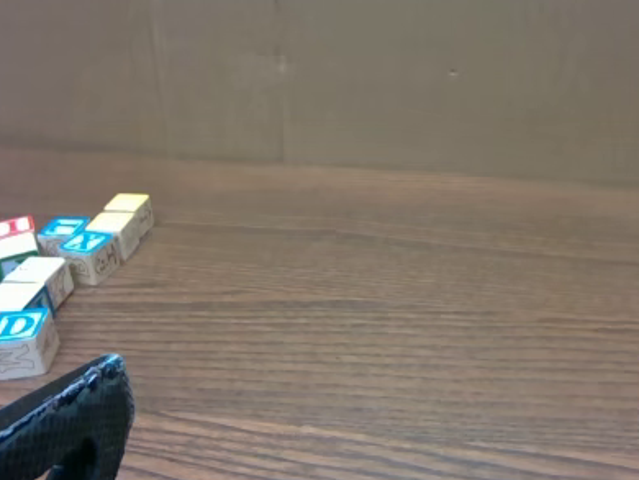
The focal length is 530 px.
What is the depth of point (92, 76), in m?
0.628
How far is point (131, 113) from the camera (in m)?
0.643
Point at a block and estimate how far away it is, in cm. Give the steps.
Position in the image: (22, 341)
Opposite edges: (15, 312), (24, 375)
Size in pixels = sqrt((24 - 15)^2 + (375 - 312)^2) = 64 px
Real size ≈ 4.0 cm
Depth = focal length * real size / size in pixels = 530 * 4.0 / 64 = 33.1 cm
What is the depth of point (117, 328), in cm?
37.3
